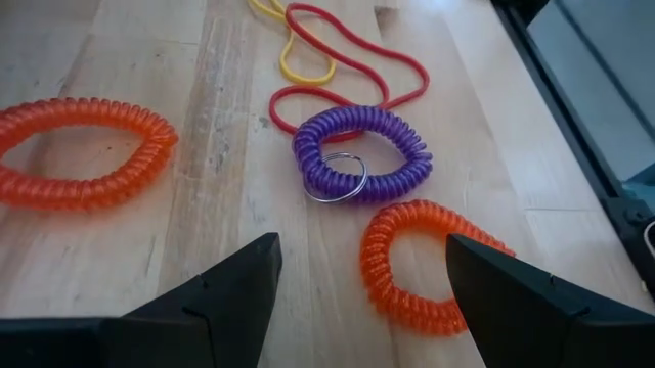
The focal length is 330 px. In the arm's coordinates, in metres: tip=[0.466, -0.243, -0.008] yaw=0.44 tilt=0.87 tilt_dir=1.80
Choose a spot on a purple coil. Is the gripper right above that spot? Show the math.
Purple coil: pixel (338, 121)
Spot straight below the gripper: (346, 259)
Offset right in the picture: about -0.005 m
Offset up in the picture: about 0.059 m
Picture right, in the arm's axes = (cos(yaw), sin(yaw)) = (cos(0.44), sin(0.44)) = (0.905, 0.426)
Picture up, in the arm's axes = (-sin(yaw), cos(yaw)) = (-0.426, 0.905)
Move = offset right * picture right + offset up * picture up = -0.005 * (0.905, 0.426) + 0.059 * (-0.426, 0.905) = (-0.030, 0.051) m
New position = tip + move = (0.466, -0.243) + (-0.030, 0.051) = (0.436, -0.192) m
Distance to move = sqrt((-0.030)^2 + 0.051^2) = 0.059 m
Lined up (within 0.02 m)? 0.059 >= 0.02, so no
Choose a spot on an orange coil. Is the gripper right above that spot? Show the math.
Orange coil: pixel (431, 317)
Spot straight below the gripper: (346, 259)
Offset right in the picture: about 0.025 m
Offset up in the picture: about -0.022 m
Picture right, in the arm's axes = (cos(yaw), sin(yaw)) = (cos(0.44), sin(0.44)) = (0.905, 0.426)
Picture up, in the arm's axes = (-sin(yaw), cos(yaw)) = (-0.426, 0.905)
Move = offset right * picture right + offset up * picture up = 0.025 * (0.905, 0.426) + (-0.022) * (-0.426, 0.905) = (0.032, -0.009) m
New position = tip + move = (0.466, -0.243) + (0.032, -0.009) = (0.498, -0.252) m
Distance to move = sqrt(0.032^2 + (-0.009)^2) = 0.033 m
Lined up (within 0.02 m)? 0.033 >= 0.02, so no
